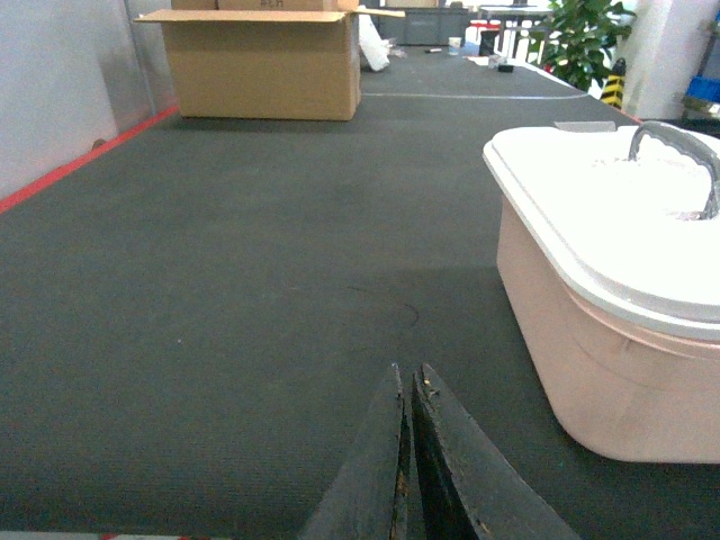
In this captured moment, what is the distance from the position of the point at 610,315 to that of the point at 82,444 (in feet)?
1.262

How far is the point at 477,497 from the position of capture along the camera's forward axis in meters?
0.062

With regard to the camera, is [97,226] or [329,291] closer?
[329,291]

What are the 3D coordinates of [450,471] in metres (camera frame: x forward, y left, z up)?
(0.067, -0.012, -0.029)

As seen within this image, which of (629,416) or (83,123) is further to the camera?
(83,123)

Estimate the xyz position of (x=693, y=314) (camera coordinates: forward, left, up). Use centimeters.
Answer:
(22.5, -16.4, -1.7)

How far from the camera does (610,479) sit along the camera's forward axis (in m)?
0.325

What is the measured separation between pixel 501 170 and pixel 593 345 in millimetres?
195

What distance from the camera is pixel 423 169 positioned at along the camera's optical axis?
87.3cm

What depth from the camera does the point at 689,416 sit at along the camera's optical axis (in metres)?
0.275

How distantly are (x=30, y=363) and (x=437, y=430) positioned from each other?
47.4 centimetres

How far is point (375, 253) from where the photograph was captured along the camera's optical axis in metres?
0.590

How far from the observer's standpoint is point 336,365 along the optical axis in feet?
1.364

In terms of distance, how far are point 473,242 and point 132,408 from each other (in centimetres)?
44.7

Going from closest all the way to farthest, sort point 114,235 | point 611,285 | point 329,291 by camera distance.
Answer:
point 611,285 → point 329,291 → point 114,235

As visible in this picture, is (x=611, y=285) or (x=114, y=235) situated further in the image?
(x=114, y=235)

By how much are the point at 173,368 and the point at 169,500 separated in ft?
0.394

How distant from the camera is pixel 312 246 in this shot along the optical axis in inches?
23.96

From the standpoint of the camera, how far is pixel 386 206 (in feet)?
2.364

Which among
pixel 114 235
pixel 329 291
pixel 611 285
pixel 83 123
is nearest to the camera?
pixel 611 285

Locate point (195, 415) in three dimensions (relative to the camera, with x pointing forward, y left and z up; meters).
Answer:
(0.369, 0.141, -0.111)

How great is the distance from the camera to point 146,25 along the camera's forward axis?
119.6 cm

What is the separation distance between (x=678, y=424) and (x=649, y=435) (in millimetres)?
19
